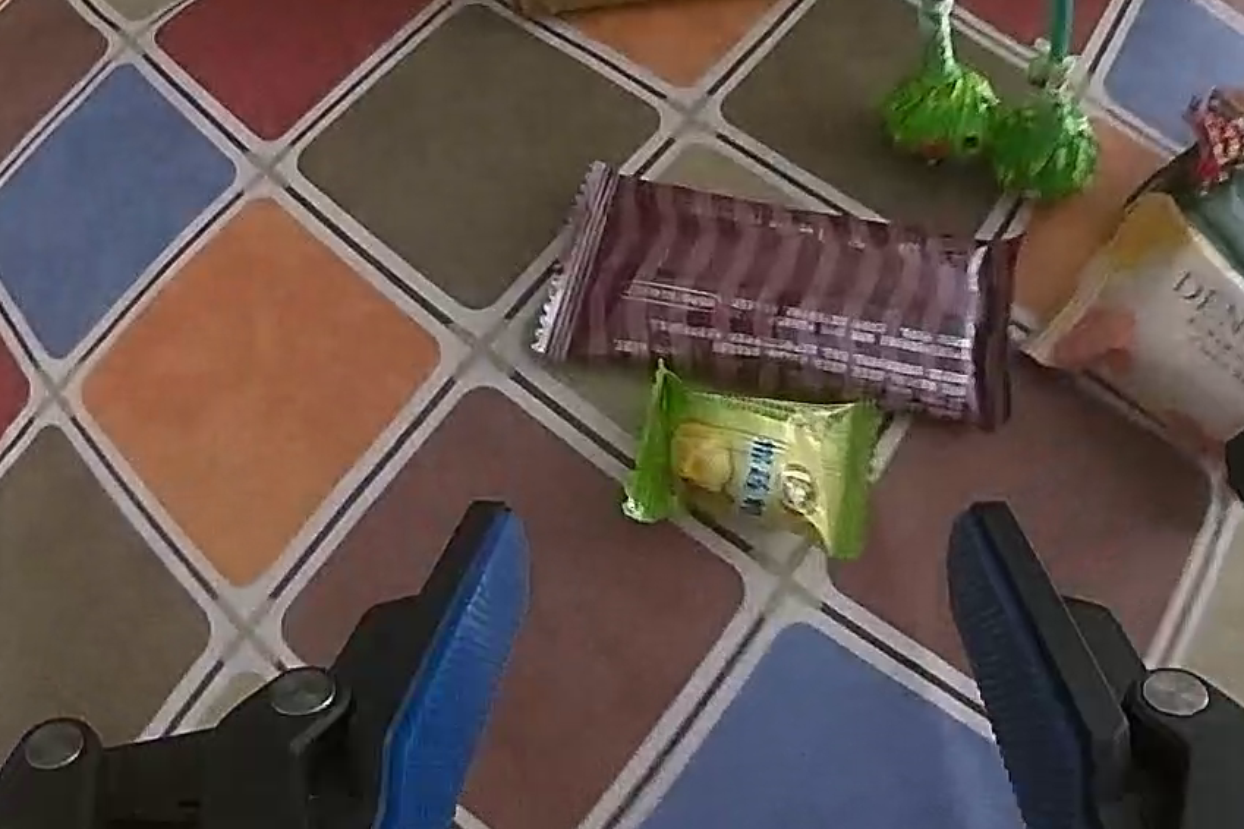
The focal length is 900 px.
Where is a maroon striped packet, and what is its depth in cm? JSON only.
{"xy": [775, 302], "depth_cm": 17.9}
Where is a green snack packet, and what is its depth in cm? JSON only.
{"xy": [775, 460], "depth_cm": 15.7}
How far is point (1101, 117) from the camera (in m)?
0.222
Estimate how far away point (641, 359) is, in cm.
17.4
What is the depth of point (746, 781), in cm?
14.2
